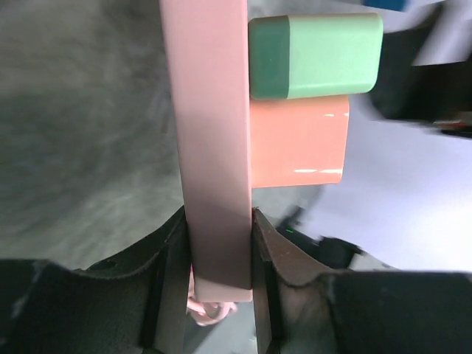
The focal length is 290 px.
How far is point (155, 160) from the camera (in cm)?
18.3
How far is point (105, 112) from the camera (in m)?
0.139
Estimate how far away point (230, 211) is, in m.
0.113
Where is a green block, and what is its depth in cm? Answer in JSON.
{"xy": [315, 55], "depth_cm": 9.9}
